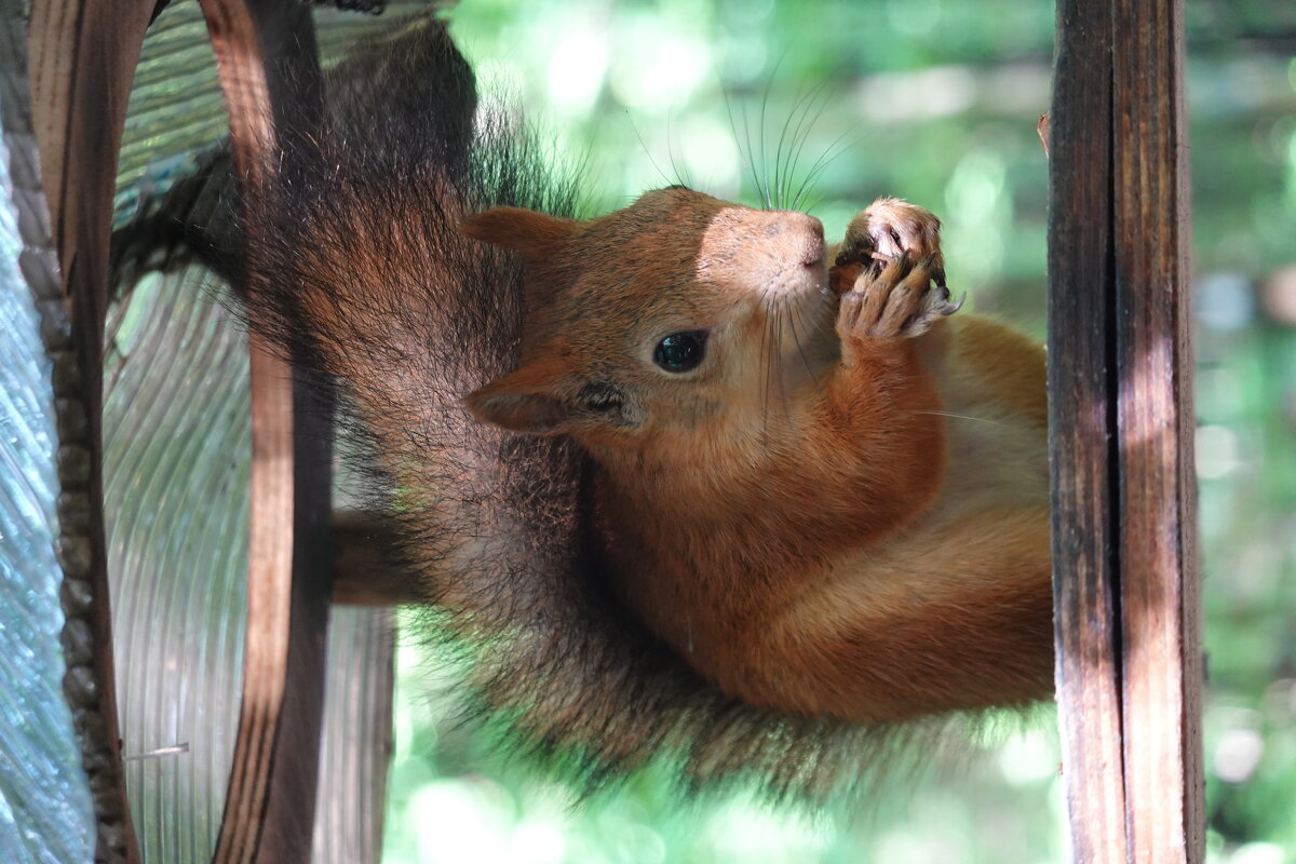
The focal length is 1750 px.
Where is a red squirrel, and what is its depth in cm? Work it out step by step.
Pixel: (659, 442)
Opposite edges: (218, 163), (1048, 694)
Size in the image = √((1048 − 218)² + (694 − 163)²) = 985 px
Actual size ≈ 16.5 cm
Distance = focal length × actual size / size in the image = 1750 × 16.5 / 985 = 29.3 cm
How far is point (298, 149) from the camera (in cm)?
28.4
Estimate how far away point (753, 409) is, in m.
0.293
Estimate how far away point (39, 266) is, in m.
0.219
